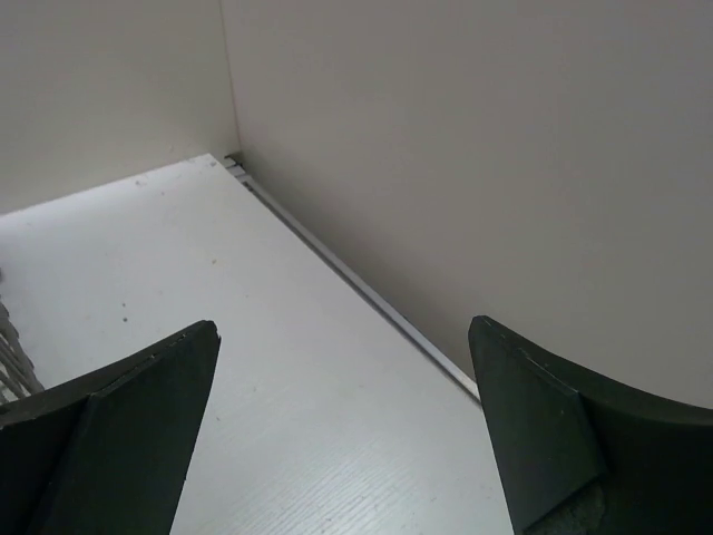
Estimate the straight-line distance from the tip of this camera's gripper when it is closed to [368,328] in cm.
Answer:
27.9

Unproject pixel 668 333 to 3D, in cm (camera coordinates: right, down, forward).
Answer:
(20.2, 4.1, 28.4)

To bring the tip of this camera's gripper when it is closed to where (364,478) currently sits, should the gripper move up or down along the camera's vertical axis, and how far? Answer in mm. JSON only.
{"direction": "down", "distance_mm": 133}

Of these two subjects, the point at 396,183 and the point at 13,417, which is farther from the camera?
the point at 396,183

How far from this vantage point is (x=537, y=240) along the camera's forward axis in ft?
1.088

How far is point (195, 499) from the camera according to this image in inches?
11.97

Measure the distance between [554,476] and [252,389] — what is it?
0.317 metres

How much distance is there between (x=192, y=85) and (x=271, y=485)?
0.492 metres

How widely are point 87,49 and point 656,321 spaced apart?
1.945 feet

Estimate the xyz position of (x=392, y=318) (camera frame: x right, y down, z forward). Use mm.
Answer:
(35, 49, 456)

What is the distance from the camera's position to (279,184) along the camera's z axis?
2.010 ft

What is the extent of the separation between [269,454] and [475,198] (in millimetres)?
258

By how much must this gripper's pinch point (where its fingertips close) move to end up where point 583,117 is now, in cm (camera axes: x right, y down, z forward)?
(14.4, -11.4, 12.1)

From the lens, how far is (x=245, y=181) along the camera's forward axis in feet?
2.044

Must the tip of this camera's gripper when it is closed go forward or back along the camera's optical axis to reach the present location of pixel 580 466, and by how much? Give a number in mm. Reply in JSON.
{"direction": "back", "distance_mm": 75}

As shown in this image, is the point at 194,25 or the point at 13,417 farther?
the point at 194,25

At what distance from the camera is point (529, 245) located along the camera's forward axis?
1.112 ft

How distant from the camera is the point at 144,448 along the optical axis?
9.8 centimetres

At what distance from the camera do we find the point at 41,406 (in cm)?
7.8

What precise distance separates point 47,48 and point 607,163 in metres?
0.536

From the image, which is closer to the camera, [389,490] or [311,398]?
[389,490]

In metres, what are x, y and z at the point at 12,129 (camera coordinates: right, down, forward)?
(-0.374, -0.152, 0.470)

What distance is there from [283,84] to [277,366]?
1.061 ft

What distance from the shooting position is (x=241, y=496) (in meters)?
0.307

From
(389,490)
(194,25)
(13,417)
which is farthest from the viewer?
(194,25)

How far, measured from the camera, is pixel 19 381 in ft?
1.138

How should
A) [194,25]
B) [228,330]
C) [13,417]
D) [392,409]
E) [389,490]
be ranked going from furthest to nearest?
1. [194,25]
2. [228,330]
3. [392,409]
4. [389,490]
5. [13,417]
